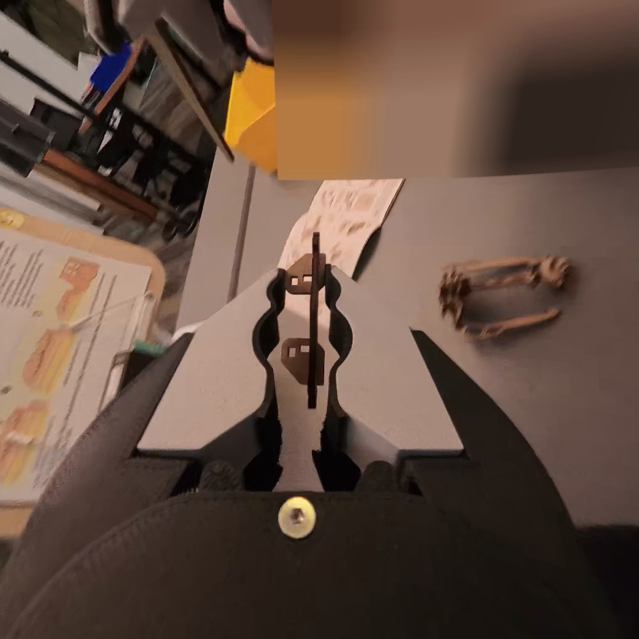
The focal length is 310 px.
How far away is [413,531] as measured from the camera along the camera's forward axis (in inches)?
2.03

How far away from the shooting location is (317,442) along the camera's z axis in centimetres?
36.0

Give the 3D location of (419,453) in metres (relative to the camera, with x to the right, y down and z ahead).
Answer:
(0.020, 0.027, 0.066)

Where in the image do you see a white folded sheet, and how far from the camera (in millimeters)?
(354,216), 422 millimeters

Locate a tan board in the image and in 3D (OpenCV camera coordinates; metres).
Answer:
(145, 258), at (-0.248, -0.088, 0.431)

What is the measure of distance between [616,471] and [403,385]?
0.24 m

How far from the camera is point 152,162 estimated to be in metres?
2.11

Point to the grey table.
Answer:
[540,411]

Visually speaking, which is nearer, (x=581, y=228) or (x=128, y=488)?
(x=128, y=488)

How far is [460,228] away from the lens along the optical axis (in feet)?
1.09

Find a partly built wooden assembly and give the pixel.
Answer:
[455,290]

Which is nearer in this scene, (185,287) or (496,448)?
(496,448)

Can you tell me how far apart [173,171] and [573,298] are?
2320mm

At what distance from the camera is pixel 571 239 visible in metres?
0.27

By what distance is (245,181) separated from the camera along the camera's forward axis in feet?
2.09

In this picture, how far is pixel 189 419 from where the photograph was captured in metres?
0.07

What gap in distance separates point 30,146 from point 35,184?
244.6 centimetres

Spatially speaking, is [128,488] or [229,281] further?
[229,281]

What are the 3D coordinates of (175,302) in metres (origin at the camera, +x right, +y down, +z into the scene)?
(-1.010, -0.129, 2.140)

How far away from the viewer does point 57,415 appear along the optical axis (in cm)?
34.2
